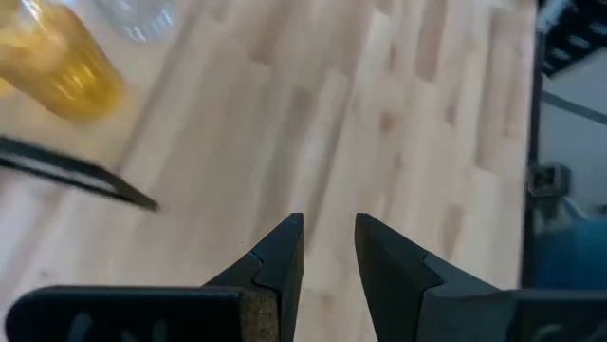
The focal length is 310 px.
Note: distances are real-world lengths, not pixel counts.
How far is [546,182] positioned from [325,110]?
1.170 ft

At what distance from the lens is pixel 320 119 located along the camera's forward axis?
461 mm

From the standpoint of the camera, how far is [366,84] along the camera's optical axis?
1.610 ft

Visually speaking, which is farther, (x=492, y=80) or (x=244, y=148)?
(x=492, y=80)

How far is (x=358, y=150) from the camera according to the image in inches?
18.12

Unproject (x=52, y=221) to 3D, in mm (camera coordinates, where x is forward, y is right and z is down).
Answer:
(363, -302, 57)

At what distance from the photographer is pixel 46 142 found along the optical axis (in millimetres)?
248

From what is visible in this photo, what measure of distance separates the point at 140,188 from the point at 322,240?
0.247 metres

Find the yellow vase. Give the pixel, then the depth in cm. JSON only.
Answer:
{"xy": [62, 66], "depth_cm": 19.6}

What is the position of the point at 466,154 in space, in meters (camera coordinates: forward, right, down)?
(0.494, 0.260, -0.031)

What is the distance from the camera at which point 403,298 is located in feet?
0.222

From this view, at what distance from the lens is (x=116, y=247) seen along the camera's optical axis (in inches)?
14.55

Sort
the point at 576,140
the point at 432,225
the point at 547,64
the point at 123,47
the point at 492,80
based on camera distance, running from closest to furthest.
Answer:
the point at 123,47
the point at 432,225
the point at 492,80
the point at 547,64
the point at 576,140

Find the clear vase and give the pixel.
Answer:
(142, 19)

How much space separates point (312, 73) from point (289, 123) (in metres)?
0.093

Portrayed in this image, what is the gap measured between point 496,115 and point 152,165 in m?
0.552

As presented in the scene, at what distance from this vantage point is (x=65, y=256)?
0.358 meters

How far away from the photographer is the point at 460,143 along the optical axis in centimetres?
49.7

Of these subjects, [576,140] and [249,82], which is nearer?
[249,82]
